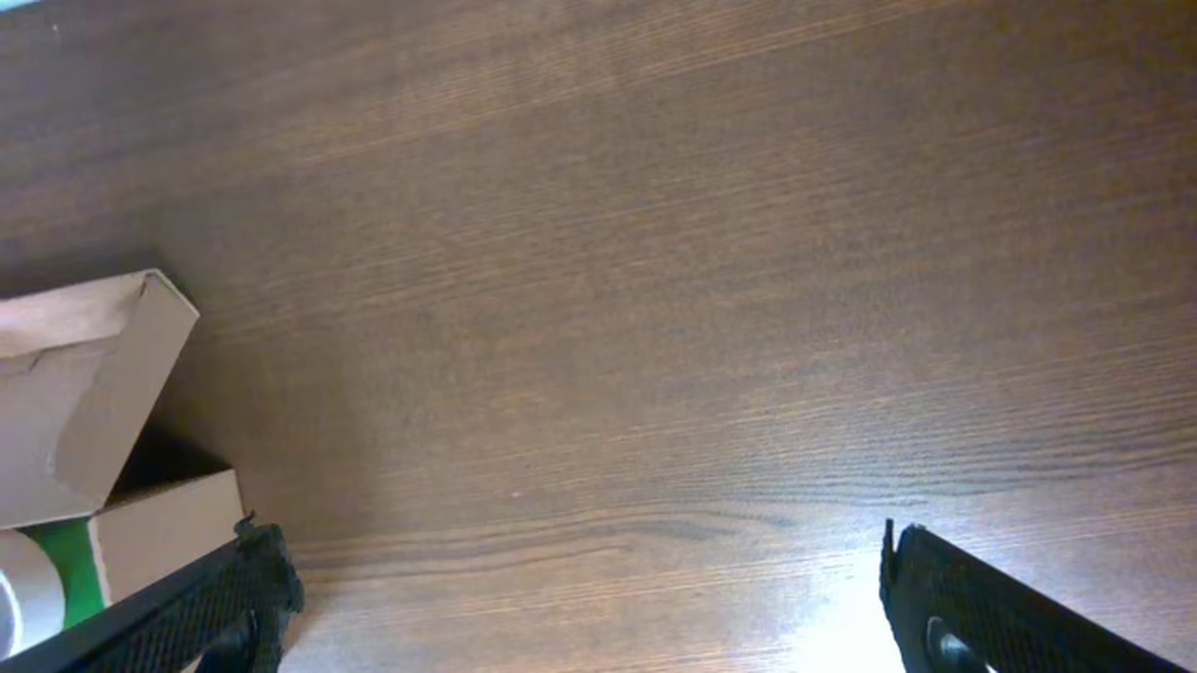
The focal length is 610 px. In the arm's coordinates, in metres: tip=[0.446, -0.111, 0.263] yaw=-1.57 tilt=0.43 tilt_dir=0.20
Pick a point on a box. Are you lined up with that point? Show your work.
Box: pixel (85, 382)
Spot straight below the gripper: (638, 390)
Error right in the picture ~ -0.314 m
Error up in the picture ~ 0.006 m
Picture right, in the arm's axes = (cos(yaw), sin(yaw)) = (cos(-1.57), sin(-1.57)) = (0.001, -1.000)
Picture up, in the arm's axes = (-sin(yaw), cos(yaw)) = (1.000, 0.001)
Move = error right * picture right + error up * picture up = -0.314 * (0.001, -1.000) + 0.006 * (1.000, 0.001) = (0.006, 0.314) m
Goal = tip + move = (0.446, -0.111) + (0.006, 0.314) = (0.452, 0.203) m
Distance to move = sqrt(0.006**2 + 0.314**2) = 0.314 m
Lined up (within 0.02 m)? 0.314 >= 0.02, so no
